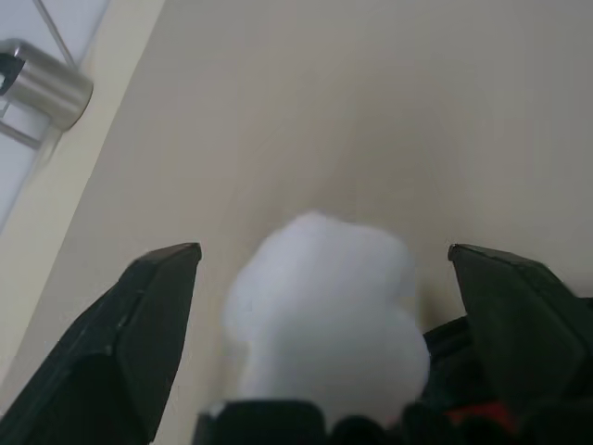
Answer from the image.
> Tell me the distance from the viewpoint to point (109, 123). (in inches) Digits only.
14.5
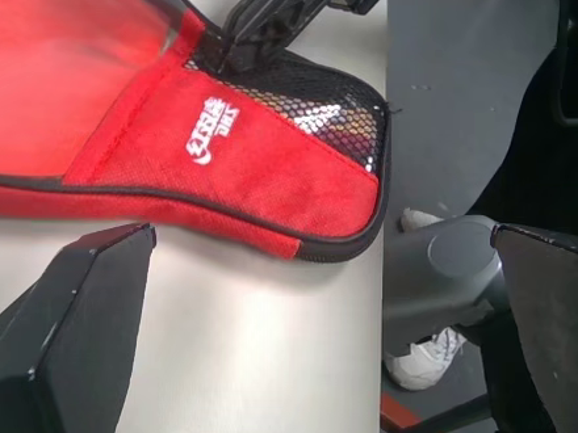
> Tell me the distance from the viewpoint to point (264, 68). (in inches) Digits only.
10.1
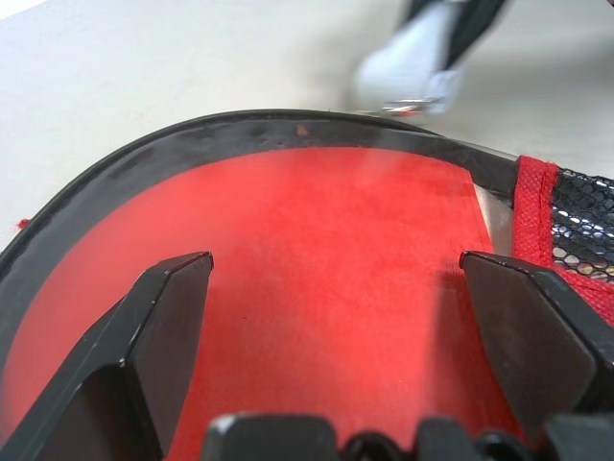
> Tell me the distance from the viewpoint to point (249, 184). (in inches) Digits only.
5.4
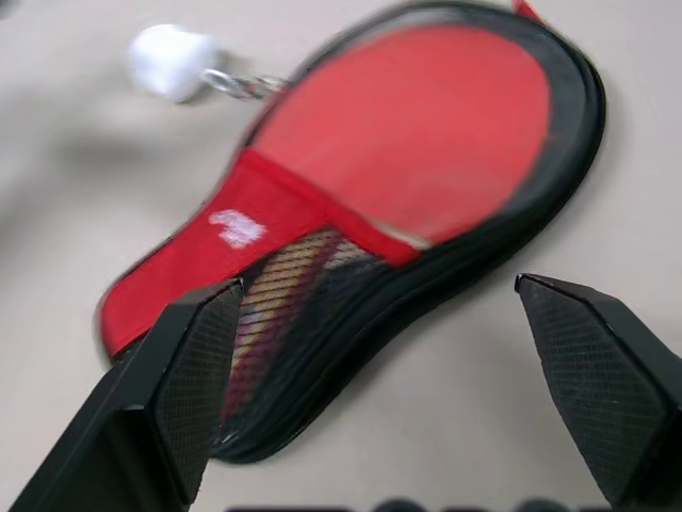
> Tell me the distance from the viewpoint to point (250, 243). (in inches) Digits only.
7.9
